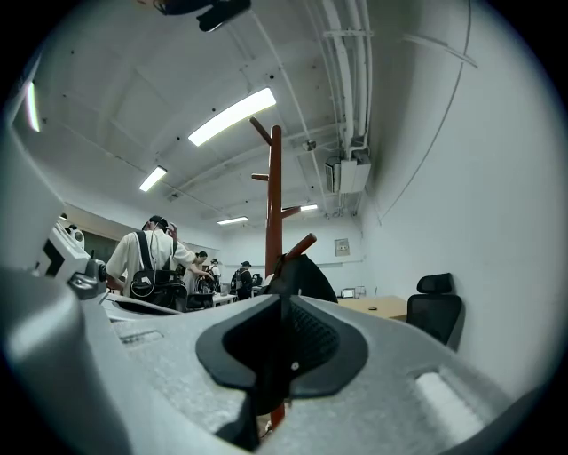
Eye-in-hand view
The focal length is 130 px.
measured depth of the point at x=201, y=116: 1762 mm.
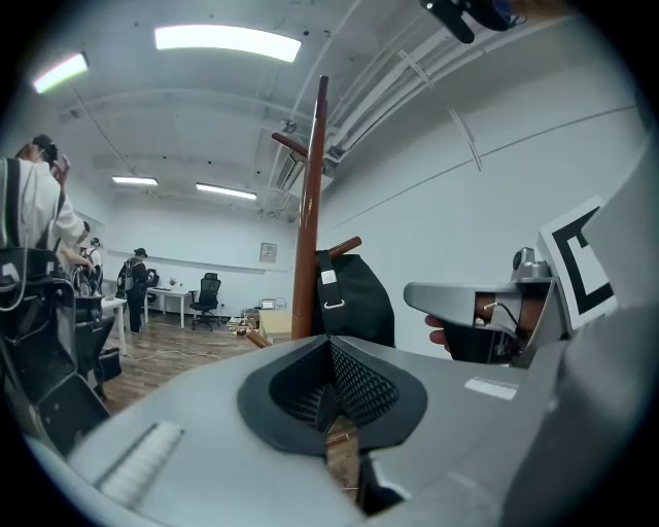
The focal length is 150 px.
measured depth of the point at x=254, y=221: 4345 mm.
